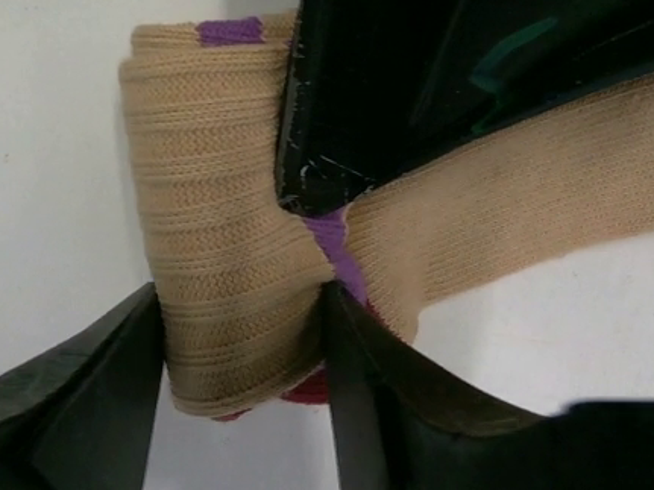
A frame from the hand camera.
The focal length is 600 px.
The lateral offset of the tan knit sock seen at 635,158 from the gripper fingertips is 4 inches to the right.
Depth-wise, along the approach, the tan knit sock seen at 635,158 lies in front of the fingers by 1 inch.
